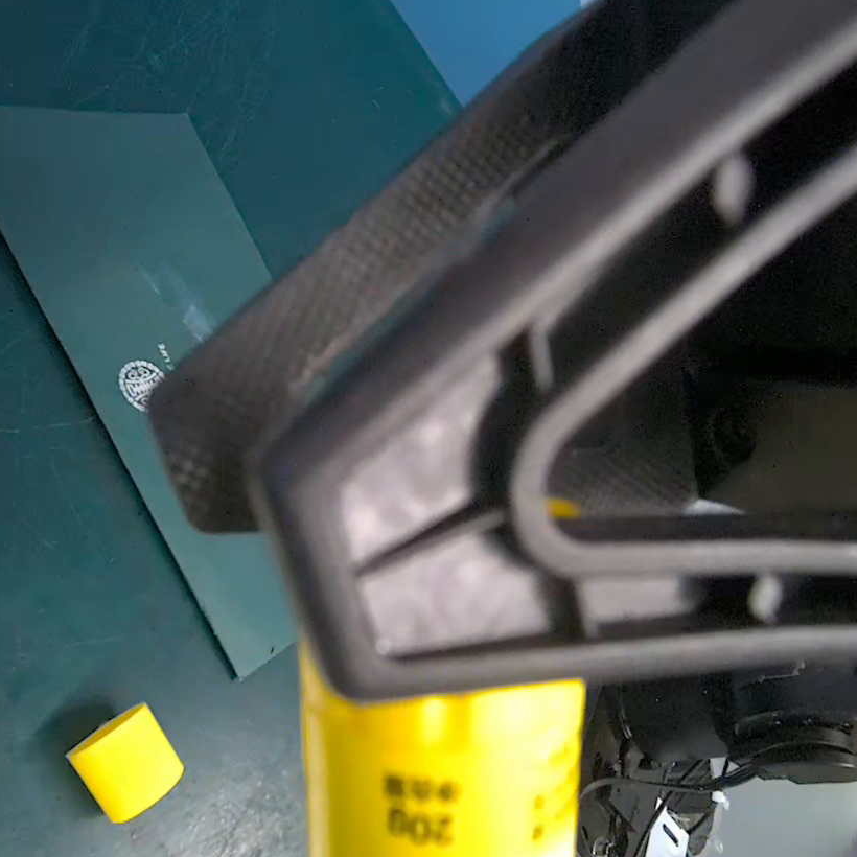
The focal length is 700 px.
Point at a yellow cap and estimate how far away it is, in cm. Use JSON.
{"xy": [130, 769], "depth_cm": 21.3}
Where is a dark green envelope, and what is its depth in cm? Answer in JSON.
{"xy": [109, 203], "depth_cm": 27.8}
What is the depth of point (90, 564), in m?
0.238
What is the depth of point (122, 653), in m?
0.237
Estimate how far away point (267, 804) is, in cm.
25.6
